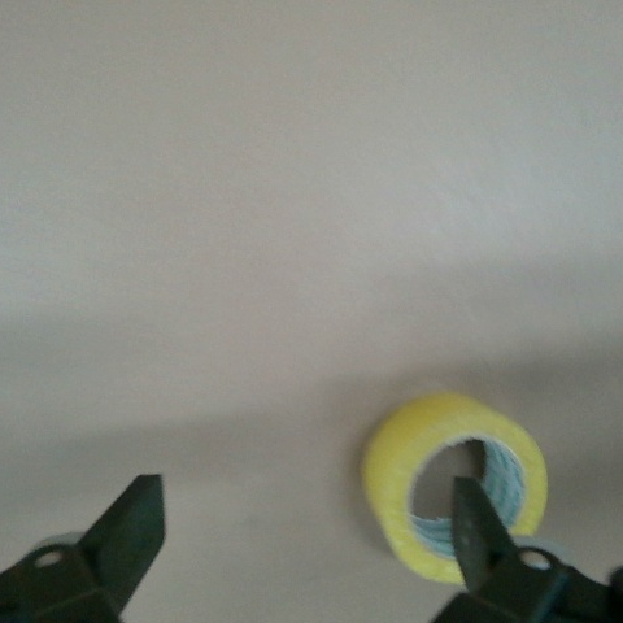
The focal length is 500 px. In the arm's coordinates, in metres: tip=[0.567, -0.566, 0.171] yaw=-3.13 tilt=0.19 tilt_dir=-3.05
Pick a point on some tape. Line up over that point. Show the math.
Tape: pixel (434, 422)
Going straight down, the gripper lands at: (274, 394)
Error right in the picture ~ 0.092 m
Error up in the picture ~ -0.013 m
Picture right, in the arm's axes = (cos(yaw), sin(yaw)) = (cos(-3.13), sin(-3.13)) = (-1.000, -0.012)
Picture up, in the arm's axes = (-sin(yaw), cos(yaw)) = (0.012, -1.000)
Move = error right * picture right + error up * picture up = 0.092 * (-1.000, -0.012) + (-0.013) * (0.012, -1.000) = (-0.092, 0.012) m
Goal = tip + move = (0.567, -0.566) + (-0.092, 0.012) = (0.475, -0.554) m
Length of the move = sqrt((-0.092)**2 + 0.012**2) = 0.093 m
Lined up before moving (within 0.02 m)? 0.093 >= 0.02, so no
